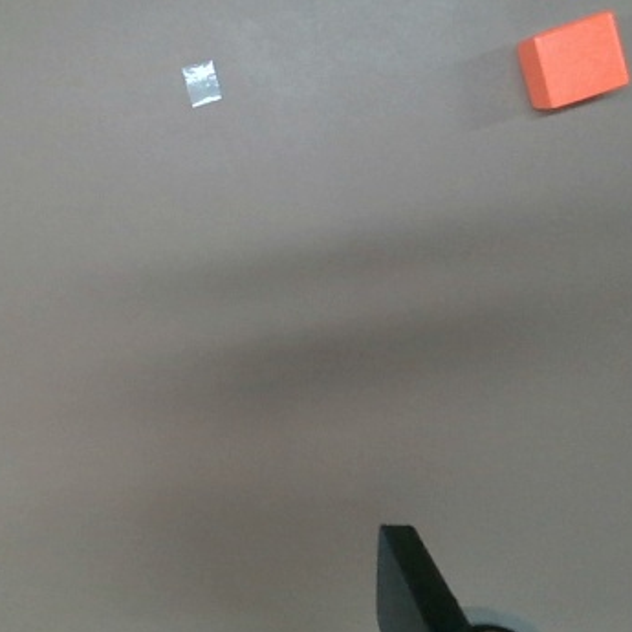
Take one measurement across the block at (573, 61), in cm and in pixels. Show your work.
Real size ≈ 4.8 cm
Opposite edges: (562, 26), (586, 98)
Size in pixels = √((586 − 562)² + (98 − 26)²) = 76 px
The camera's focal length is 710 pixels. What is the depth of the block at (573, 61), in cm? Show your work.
Distance from the camera = focal length × real size ÷ size in pixels = 710 × 4.8 ÷ 76 = 44.8 cm
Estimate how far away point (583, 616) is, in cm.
57.5
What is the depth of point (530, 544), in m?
0.570
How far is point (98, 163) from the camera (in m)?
0.563
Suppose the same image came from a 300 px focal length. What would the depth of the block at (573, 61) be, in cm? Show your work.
Distance from the camera = focal length × real size ÷ size in pixels = 300 × 4.8 ÷ 76 = 18.9 cm
